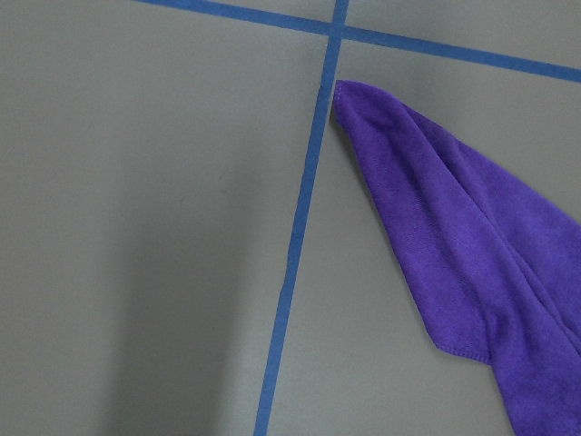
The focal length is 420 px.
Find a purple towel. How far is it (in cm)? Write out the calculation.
Pixel: (488, 254)
Endpoints: (406, 280), (564, 214)
Size in pixels = √((564 − 406)² + (280 − 214)²) = 171 px
Actual size ≈ 13.0 cm
Distance from the camera = focal length × actual size / size in pixels = 420 × 13.0 / 171 = 31.9 cm
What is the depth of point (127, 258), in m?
0.32
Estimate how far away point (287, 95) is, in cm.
32.3
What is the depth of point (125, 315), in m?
0.32
